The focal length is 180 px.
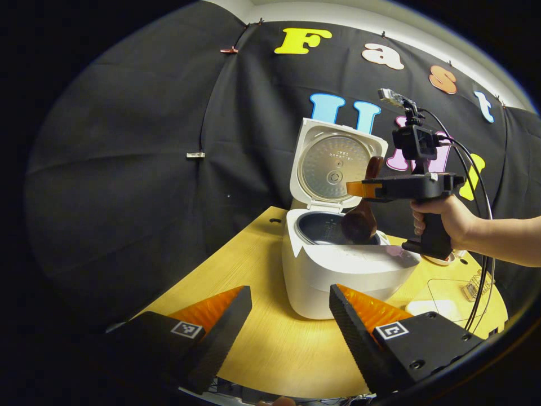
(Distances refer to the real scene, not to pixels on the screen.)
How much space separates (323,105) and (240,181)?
0.595m

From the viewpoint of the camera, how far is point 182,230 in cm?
87.8

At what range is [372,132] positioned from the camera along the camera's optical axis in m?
0.672

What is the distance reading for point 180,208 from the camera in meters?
0.836

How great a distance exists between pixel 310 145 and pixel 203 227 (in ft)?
2.689

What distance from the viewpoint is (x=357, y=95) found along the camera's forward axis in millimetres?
632

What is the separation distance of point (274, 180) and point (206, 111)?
554 millimetres

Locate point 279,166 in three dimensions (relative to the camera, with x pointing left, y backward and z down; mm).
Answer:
(-43, -860, -204)

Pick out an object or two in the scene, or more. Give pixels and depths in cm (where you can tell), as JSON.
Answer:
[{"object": "rice cooker", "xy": [346, 270], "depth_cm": 21.8}, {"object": "wooden desk", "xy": [243, 265], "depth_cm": 44.5}, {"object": "dark inner pot", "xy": [321, 228], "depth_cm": 48.9}, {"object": "wooden spoon", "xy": [362, 217]}]

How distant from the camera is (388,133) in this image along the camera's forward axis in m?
0.645

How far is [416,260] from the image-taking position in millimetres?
223

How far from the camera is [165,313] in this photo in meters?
0.242

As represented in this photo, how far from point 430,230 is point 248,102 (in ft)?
3.088

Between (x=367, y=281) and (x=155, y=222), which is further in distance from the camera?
(x=155, y=222)

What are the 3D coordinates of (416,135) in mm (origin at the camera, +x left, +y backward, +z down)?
(-185, -160, -103)

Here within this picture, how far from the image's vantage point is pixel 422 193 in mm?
146

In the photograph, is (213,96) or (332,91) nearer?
(332,91)

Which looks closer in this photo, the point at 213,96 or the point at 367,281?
the point at 367,281
